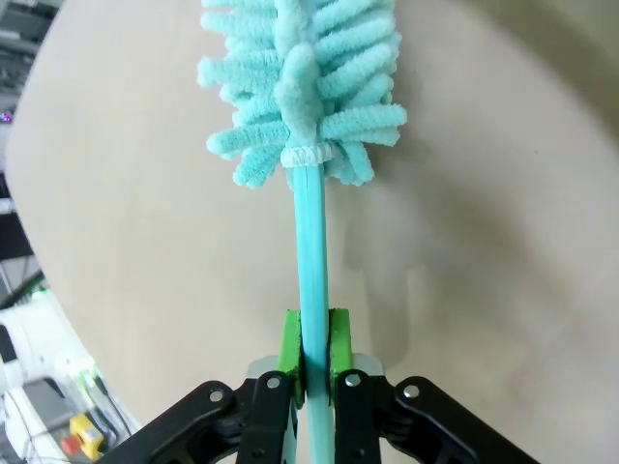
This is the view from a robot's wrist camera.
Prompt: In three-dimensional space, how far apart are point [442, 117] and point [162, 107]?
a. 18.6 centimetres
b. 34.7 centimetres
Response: a

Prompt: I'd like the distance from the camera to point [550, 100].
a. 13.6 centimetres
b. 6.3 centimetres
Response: a

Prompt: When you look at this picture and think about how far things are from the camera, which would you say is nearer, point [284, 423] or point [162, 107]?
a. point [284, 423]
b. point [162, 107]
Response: a

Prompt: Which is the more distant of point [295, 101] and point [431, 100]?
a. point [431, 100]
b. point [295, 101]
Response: a

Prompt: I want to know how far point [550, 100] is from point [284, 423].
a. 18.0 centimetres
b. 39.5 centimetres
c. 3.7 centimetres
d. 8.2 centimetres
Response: a

